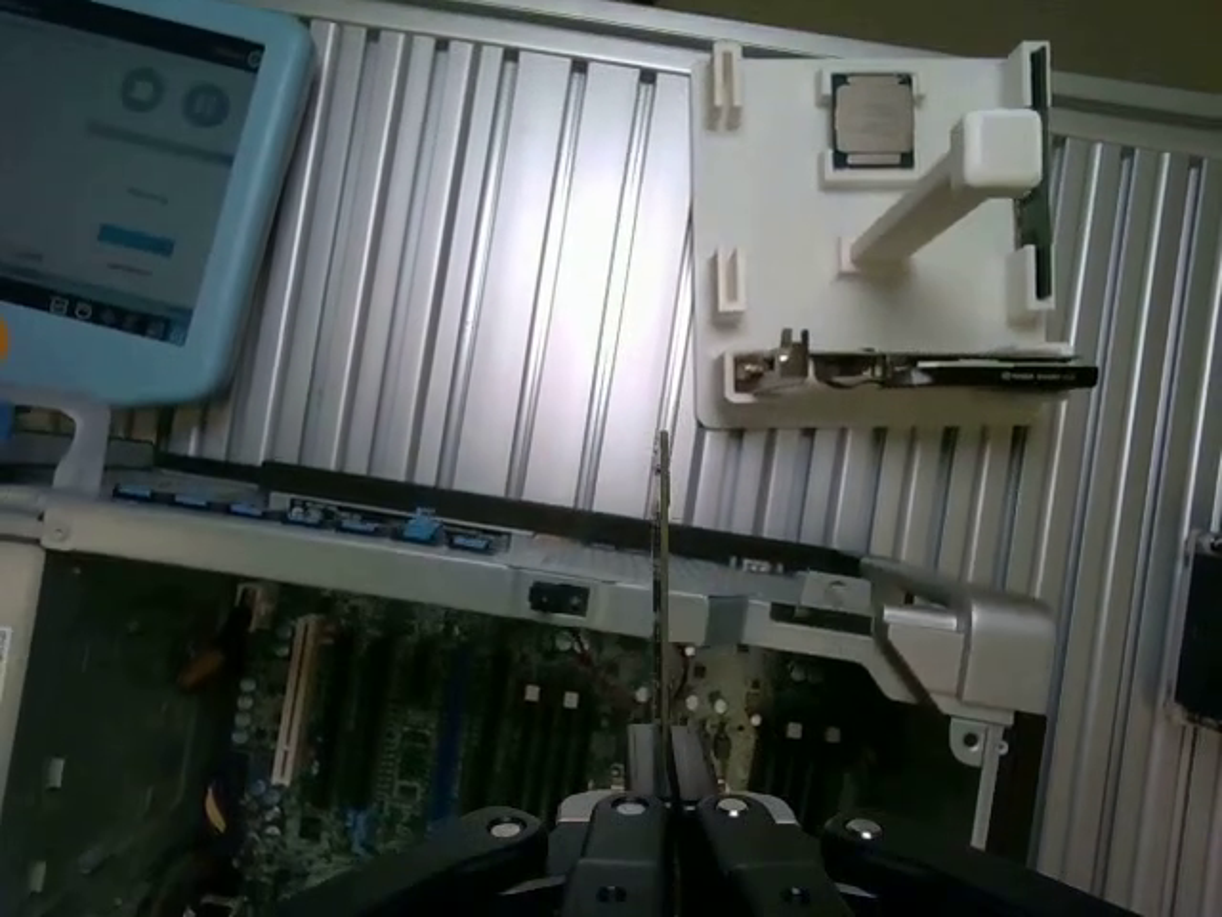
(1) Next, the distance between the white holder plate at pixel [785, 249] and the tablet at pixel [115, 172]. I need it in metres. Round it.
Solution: 0.36 metres
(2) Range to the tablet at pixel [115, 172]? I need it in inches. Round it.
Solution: 15 inches
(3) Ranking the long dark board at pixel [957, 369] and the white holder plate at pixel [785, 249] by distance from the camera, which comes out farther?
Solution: the white holder plate
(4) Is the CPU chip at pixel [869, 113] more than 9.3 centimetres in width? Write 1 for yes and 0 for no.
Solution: 0
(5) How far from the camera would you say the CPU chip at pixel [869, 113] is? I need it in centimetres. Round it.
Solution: 41 centimetres
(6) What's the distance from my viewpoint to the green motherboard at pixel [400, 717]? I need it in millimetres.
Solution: 398 millimetres
